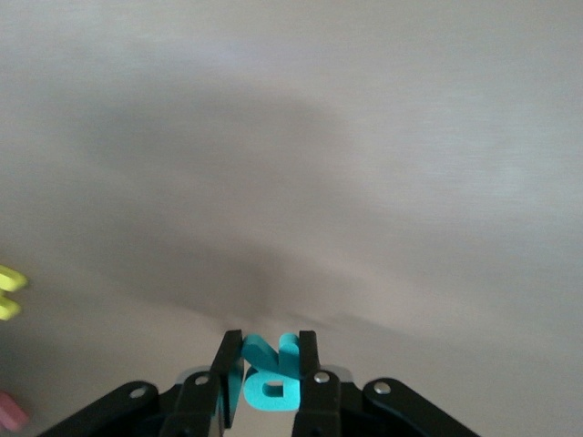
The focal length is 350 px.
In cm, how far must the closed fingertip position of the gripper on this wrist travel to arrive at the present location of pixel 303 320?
3.7

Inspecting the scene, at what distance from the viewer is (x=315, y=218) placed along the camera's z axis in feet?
0.597

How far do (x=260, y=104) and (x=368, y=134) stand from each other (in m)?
0.055

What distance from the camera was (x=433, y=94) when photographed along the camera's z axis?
16.4cm

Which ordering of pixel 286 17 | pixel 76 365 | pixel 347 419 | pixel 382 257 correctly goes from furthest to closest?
pixel 76 365, pixel 382 257, pixel 286 17, pixel 347 419

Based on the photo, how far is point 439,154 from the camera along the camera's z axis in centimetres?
17.0

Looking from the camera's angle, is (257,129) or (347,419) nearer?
(347,419)

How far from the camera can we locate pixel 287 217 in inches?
7.20

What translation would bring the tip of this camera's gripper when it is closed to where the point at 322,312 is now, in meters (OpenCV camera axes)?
(0.027, -0.009, 0.030)

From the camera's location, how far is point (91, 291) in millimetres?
201

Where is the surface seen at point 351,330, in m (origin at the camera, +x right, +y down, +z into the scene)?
(0.032, 0.062, 0.196)

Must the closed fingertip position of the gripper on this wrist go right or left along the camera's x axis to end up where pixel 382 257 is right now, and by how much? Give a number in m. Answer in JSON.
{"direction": "right", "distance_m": 0.057}

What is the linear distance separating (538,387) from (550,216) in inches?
3.89

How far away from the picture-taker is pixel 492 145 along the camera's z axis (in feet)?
0.550

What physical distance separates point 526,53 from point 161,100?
0.566 feet

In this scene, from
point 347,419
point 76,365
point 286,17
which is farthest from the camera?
point 76,365

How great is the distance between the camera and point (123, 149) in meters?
0.181

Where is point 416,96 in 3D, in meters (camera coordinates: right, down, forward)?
(0.058, -0.058, 0.165)

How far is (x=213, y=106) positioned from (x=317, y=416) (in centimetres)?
14.2

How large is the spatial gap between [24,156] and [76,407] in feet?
0.518

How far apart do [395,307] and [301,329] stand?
0.174 ft

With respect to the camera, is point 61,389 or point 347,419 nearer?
point 347,419

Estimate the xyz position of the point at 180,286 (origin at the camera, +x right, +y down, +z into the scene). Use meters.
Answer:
(-0.063, 0.037, 0.196)

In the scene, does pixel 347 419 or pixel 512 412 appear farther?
pixel 512 412

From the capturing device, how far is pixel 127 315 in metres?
0.203

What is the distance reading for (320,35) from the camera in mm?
162

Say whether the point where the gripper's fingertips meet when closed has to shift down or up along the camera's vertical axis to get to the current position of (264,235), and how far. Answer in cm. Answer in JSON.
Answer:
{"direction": "up", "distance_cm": 5.2}
